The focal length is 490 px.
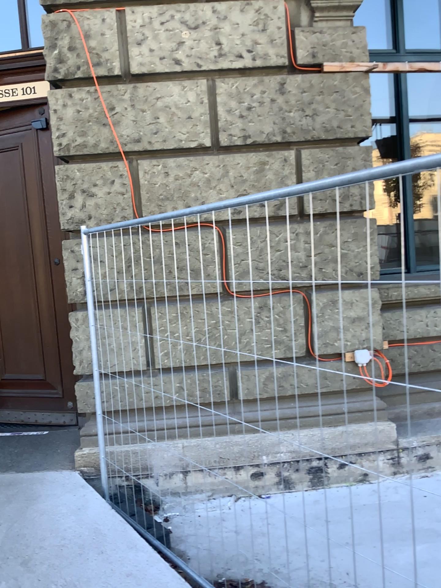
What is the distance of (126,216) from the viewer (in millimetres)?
3363

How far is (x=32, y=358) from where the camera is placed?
4.44 metres

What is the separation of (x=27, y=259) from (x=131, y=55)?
203 cm

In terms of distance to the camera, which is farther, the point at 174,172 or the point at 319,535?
the point at 174,172

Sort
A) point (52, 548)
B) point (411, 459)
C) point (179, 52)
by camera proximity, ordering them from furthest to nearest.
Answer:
point (411, 459), point (179, 52), point (52, 548)

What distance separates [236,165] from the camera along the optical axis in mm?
3377

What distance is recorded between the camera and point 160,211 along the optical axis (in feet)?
11.0

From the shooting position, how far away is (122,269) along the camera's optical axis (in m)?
2.97

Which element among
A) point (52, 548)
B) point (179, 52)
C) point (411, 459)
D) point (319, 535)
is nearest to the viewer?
point (52, 548)

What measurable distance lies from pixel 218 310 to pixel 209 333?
0.18 meters

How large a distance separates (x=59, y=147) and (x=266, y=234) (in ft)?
6.59

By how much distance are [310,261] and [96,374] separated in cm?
195

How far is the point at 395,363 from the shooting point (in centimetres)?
387

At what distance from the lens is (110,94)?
3326 mm

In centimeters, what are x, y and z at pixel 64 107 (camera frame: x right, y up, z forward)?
(-106, 123, 332)

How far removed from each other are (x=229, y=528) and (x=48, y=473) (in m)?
1.32

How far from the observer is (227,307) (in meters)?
3.37

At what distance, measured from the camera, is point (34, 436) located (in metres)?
3.98

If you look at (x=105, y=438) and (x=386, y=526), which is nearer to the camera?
(x=386, y=526)

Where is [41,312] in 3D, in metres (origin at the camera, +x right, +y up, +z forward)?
(-1.59, -0.22, 4.34)

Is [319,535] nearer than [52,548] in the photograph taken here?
No

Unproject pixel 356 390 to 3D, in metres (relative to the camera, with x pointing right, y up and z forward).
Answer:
(1.01, -0.76, 3.60)

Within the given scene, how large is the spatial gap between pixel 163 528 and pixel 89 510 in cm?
45
